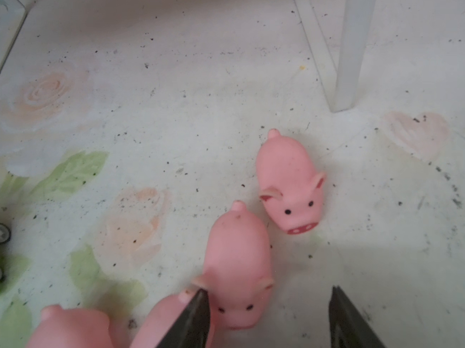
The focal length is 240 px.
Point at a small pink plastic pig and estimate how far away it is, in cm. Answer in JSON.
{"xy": [290, 182], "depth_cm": 11.3}
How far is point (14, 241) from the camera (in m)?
0.145
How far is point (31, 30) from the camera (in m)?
0.241
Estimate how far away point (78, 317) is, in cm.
10.6
